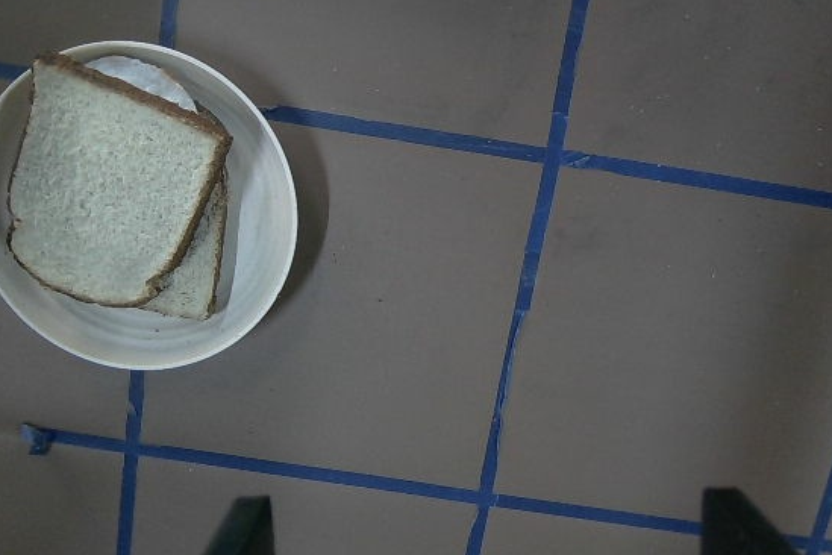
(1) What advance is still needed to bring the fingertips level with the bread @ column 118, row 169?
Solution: 9.7 inches
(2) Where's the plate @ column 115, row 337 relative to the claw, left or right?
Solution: left
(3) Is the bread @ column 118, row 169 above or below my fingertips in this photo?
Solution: above
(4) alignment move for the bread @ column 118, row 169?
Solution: left 7.4 inches, up 3.1 inches
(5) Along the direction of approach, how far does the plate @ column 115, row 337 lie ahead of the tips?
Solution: 11.4 inches
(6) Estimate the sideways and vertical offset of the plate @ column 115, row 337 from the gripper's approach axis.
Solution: left 8.5 inches, down 1.1 inches
